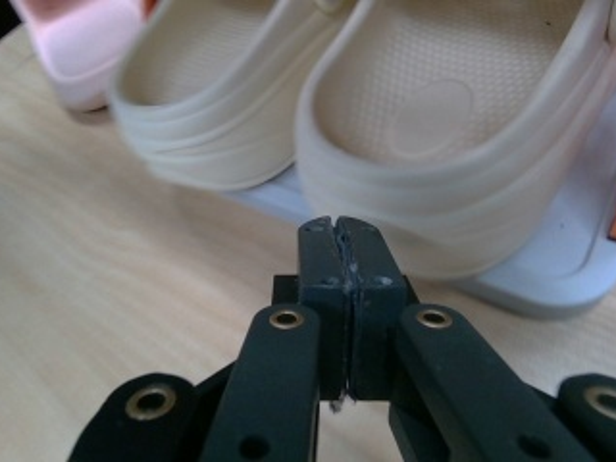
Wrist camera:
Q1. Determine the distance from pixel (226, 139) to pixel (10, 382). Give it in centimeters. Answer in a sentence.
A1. The distance from pixel (226, 139) to pixel (10, 382) is 14.4 cm.

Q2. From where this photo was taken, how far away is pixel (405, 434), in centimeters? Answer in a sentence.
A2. Pixel (405, 434) sits 7.0 cm from the camera.

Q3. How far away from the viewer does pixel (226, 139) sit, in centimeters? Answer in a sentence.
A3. Measured from the camera, pixel (226, 139) is 16.3 cm away.

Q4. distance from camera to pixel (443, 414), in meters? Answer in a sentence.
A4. Pixel (443, 414) sits 0.055 m from the camera.

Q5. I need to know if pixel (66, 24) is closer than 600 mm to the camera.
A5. Yep.

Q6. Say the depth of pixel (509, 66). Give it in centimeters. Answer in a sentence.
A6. The z-distance from the camera to pixel (509, 66) is 15.1 cm.

